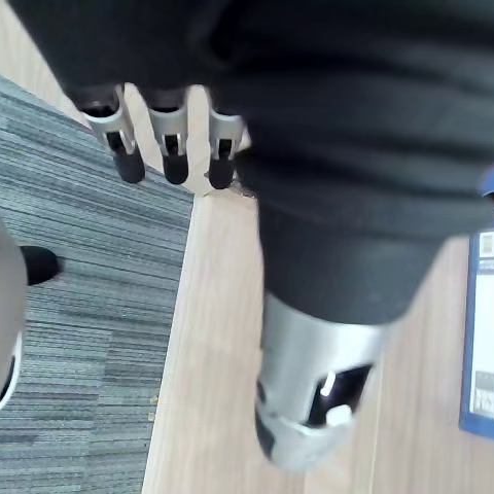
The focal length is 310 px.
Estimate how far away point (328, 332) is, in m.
0.078
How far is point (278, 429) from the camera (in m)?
0.109
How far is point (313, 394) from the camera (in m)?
0.094
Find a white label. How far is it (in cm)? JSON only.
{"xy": [491, 285], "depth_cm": 29.2}
